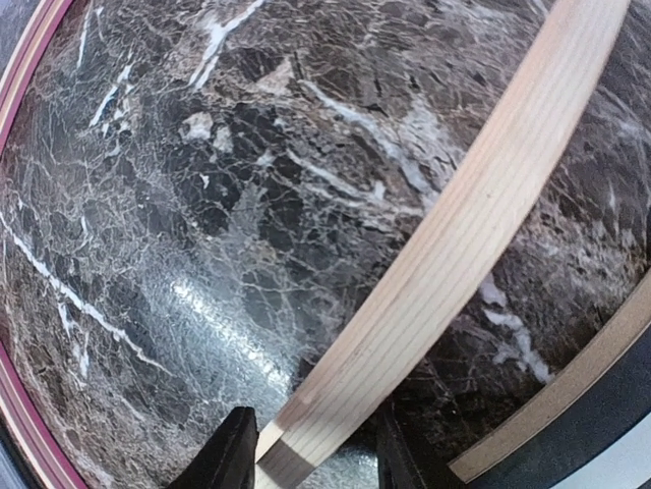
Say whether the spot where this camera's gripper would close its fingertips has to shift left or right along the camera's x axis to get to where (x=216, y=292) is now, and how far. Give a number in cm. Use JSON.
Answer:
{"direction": "left", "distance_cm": 3.6}

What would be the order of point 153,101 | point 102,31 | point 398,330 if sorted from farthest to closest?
point 102,31
point 153,101
point 398,330

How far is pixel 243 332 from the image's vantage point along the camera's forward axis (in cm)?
11.5

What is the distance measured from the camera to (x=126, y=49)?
143mm

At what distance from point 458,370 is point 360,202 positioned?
5.7cm

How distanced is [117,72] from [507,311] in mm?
197

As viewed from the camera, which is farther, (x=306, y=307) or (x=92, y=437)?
(x=92, y=437)

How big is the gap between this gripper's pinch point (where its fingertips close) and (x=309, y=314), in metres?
0.033

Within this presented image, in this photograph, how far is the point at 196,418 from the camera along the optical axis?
0.401 feet

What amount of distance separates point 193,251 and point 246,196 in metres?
0.029

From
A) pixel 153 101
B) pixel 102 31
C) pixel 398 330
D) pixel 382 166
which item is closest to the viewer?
pixel 398 330

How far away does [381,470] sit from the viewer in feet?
0.286

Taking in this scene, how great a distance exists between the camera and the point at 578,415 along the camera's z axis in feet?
0.240

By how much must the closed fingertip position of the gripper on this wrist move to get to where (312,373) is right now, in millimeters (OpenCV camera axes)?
(-1, -15, 3)

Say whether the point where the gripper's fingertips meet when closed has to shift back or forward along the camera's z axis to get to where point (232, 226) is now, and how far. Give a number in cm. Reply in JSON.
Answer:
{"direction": "forward", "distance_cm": 2.3}

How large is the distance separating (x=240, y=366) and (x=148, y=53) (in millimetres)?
146

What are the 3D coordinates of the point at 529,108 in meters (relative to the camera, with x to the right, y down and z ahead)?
(0.052, -0.033, 0.070)

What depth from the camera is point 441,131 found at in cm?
9.4

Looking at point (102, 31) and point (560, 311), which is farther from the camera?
point (102, 31)

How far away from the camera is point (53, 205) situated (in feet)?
0.527

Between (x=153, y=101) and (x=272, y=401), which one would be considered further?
(x=153, y=101)

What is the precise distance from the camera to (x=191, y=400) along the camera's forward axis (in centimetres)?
12.3

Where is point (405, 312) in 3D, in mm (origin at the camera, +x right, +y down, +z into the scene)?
(21, 16, 79)

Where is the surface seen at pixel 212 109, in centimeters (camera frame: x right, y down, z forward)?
(-3.9, -5.1, 12.1)

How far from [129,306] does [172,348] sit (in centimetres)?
2.9

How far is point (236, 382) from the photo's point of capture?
4.55 inches
